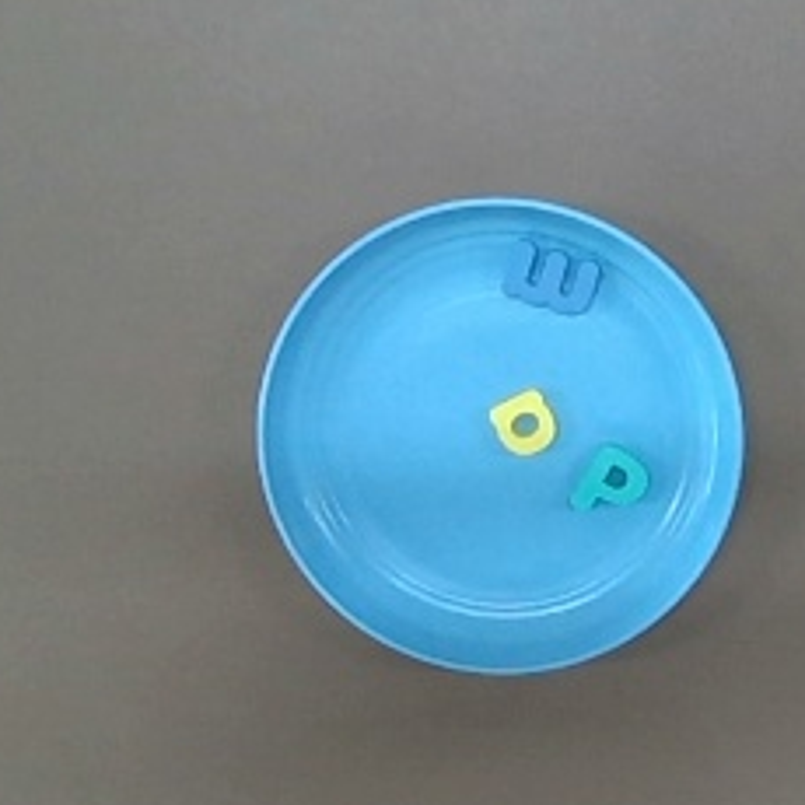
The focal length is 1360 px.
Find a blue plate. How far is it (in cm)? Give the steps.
Position in the image: (498, 390)
Edge pixels: (260, 437), (743, 437)
Size in the image = 743 - 260 = 483 px
Physical size ≈ 19.7 cm
Depth = focal length × physical size / size in the image = 1360 × 19.7 / 483 = 55.5 cm
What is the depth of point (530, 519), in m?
0.578
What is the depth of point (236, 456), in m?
0.580
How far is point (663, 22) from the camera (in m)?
0.551
